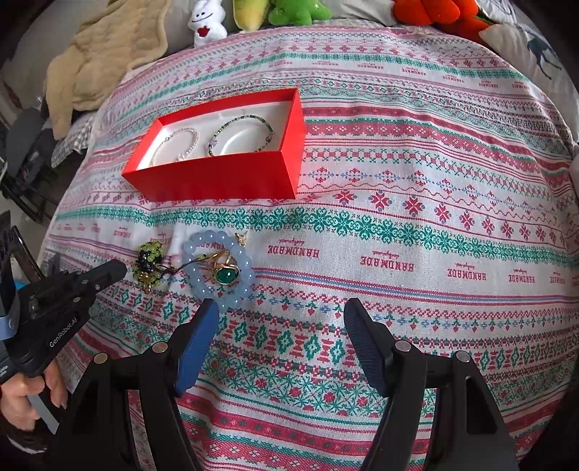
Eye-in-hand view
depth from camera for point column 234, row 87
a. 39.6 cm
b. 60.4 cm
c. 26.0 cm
c
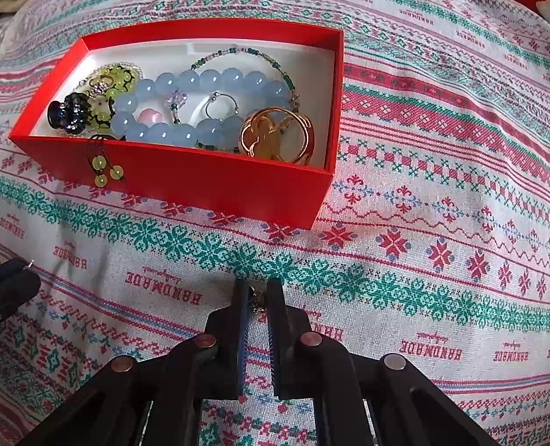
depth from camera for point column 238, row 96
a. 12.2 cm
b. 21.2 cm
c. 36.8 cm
a
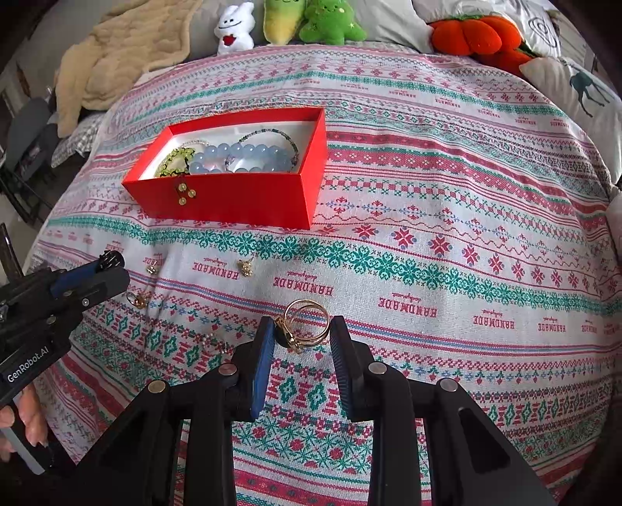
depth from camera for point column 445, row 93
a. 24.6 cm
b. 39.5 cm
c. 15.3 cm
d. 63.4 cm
a
